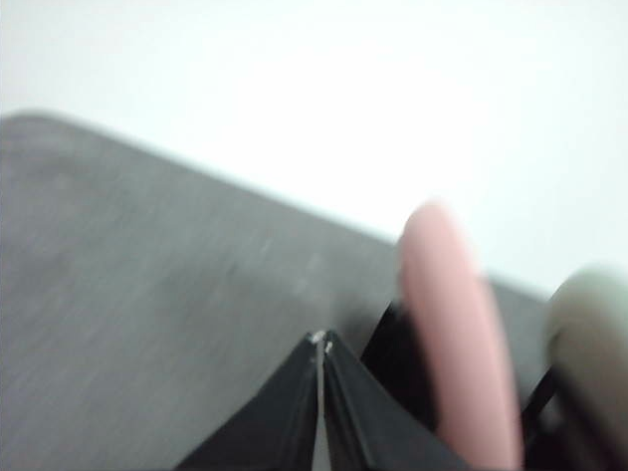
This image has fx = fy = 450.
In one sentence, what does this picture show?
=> A blurry, tilted view of a plain grey surface against a bright white background, with a pink rounded object, a pale rounded object and dark parts in the lower right.
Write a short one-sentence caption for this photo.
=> Pink and pale rounded shapes poke up in front of a grey surface.
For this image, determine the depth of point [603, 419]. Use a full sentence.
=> The distance from the camera to point [603, 419] comes out to 30.9 cm.
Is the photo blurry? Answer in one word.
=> Yes
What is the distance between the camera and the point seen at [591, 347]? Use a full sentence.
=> The point seen at [591, 347] has a depth from the camera of 31.0 cm.
